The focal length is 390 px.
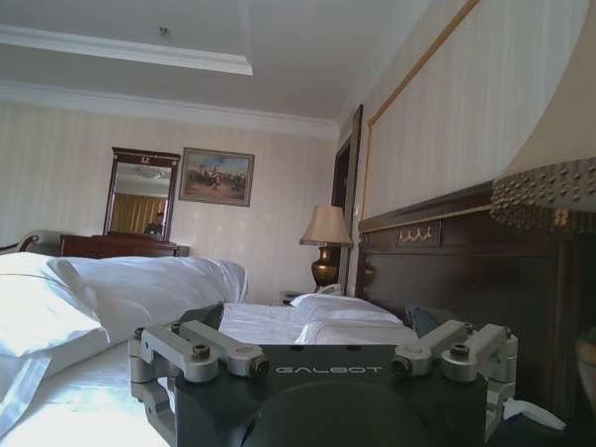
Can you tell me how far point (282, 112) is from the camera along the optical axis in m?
4.19

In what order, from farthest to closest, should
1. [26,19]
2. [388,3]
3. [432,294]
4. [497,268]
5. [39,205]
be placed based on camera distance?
[39,205]
[26,19]
[388,3]
[432,294]
[497,268]

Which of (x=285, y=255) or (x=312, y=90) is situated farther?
(x=285, y=255)

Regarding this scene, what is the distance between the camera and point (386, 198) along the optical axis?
2.26 metres

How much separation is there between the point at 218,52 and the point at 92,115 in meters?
1.78

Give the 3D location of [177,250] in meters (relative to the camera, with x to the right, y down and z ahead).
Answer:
(-1.153, 0.260, 3.701)

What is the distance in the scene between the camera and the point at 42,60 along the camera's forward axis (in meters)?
3.45

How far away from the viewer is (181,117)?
419.6cm

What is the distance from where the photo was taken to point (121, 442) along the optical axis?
25.83 inches

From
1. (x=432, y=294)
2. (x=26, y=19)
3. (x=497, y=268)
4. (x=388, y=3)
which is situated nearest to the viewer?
(x=497, y=268)

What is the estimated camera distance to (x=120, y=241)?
11.936 feet

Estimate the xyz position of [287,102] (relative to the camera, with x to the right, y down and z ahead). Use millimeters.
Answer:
(-110, -1225, 3907)

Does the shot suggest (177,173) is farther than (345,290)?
Yes

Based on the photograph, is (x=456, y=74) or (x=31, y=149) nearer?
(x=456, y=74)

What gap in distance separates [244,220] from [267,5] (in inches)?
87.81

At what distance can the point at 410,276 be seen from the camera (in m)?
1.66

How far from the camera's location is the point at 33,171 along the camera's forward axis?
4034mm

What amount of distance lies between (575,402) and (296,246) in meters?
3.49

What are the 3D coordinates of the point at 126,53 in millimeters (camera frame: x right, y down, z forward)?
(-1460, -1442, 3259)

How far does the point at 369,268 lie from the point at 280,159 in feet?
7.30

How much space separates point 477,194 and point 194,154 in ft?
11.41

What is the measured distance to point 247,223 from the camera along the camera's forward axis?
4168mm

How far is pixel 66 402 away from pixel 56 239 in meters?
3.34
